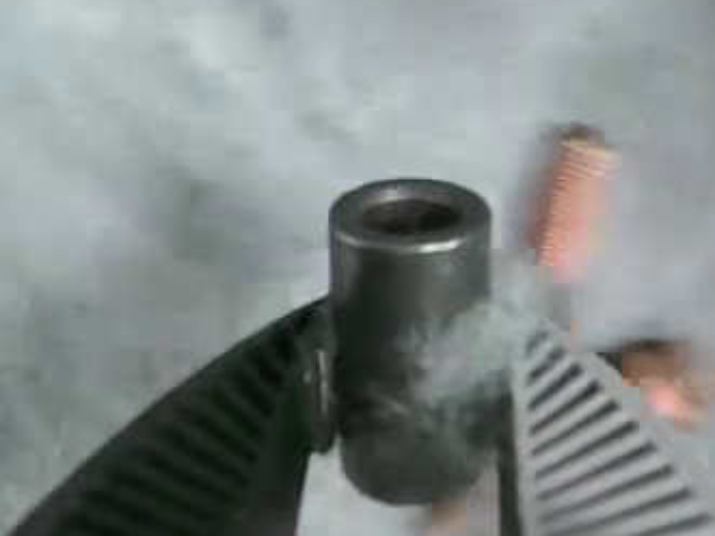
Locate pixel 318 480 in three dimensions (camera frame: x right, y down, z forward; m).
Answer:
(-0.009, 0.051, 0.241)

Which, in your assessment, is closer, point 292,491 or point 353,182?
point 292,491

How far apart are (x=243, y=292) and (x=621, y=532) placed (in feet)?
0.454

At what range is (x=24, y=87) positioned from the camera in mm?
198

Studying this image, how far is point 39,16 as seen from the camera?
0.190 metres

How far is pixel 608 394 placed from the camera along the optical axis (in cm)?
10.7

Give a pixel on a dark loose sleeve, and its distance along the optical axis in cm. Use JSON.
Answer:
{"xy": [411, 312], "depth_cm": 11.3}

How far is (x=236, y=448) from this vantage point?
106 mm

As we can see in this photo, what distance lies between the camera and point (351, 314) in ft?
0.383

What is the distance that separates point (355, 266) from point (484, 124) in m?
0.087

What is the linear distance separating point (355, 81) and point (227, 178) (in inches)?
1.38

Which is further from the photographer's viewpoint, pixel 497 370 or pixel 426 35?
pixel 426 35

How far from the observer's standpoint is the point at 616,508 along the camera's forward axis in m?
0.091

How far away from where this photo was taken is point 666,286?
8.08 inches

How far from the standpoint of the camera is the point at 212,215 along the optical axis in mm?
208

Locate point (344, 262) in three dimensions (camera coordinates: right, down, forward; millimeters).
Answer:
(-2, -1, 116)

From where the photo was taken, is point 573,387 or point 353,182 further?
point 353,182

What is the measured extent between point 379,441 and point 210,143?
0.098 m
